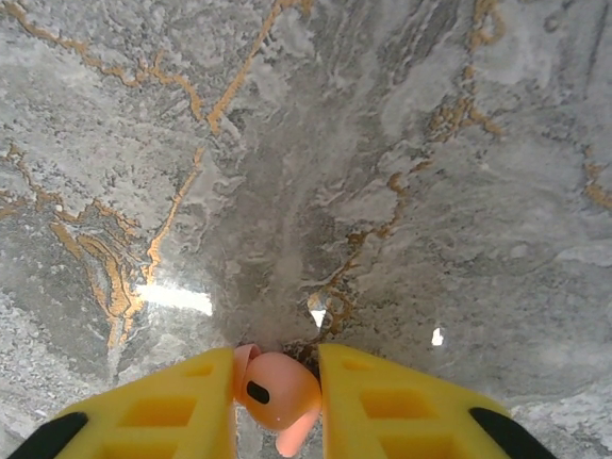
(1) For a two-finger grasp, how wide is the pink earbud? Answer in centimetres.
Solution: The pink earbud: about 1.5 centimeters.
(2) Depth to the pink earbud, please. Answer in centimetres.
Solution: 8.5 centimeters from the camera.
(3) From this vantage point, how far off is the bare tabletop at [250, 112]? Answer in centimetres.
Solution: Close to 7.8 centimeters.
